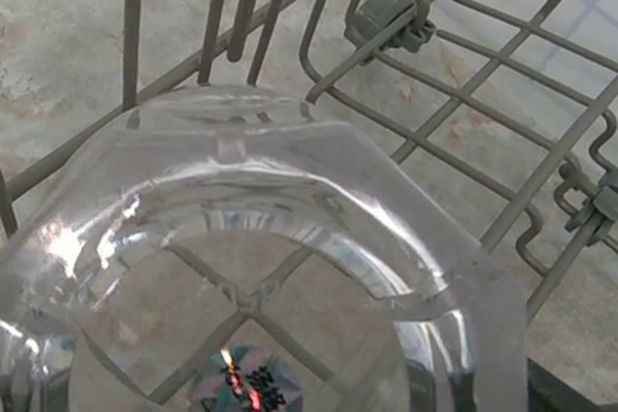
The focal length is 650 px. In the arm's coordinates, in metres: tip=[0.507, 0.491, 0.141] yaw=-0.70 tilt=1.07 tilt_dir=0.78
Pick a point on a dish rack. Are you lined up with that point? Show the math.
Dish rack: at (610, 208)
Where the gripper would land if it went straight down: (234, 371)
Gap right in the picture ≈ 0.149 m
Gap up in the picture ≈ 0.085 m
Picture right, in the arm's axes = (cos(yaw), sin(yaw)) = (cos(-0.70), sin(-0.70)) = (0.765, -0.644)
Picture up, in the arm's axes = (-sin(yaw), cos(yaw)) = (0.644, 0.765)
Move = gap right × picture right + gap up × picture up = 0.149 × (0.765, -0.644) + 0.085 × (0.644, 0.765) = (0.169, -0.031) m
Goal = tip + move = (0.507, 0.491) + (0.169, -0.031) = (0.676, 0.460) m
Length of the move = √(0.169² + (-0.031)²) = 0.172 m
Lined up (within 0.02 m)? 0.172 ≥ 0.02, so no
